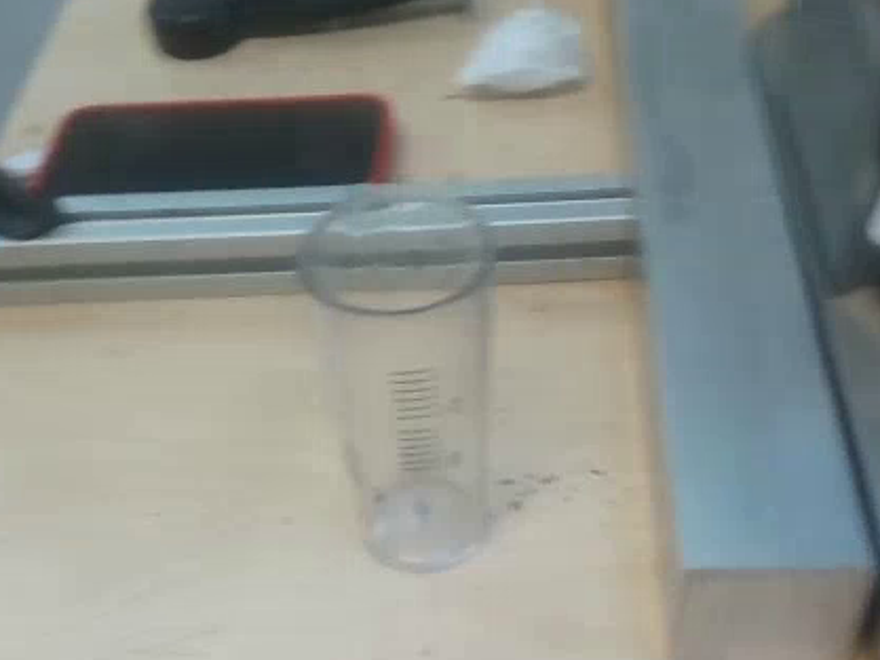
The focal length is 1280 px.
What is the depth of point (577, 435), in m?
0.442
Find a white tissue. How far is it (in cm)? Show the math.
Location: (532, 53)
Opposite edges: (472, 58), (581, 41)
Apparent span = √((581 - 472)² + (58 - 41)²) = 110 px
Actual span ≈ 5.1 cm
Depth = focal length · actual span / apparent span = 1280 · 5.1 / 110 = 59.3 cm
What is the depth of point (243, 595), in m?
0.400
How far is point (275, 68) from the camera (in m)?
0.615
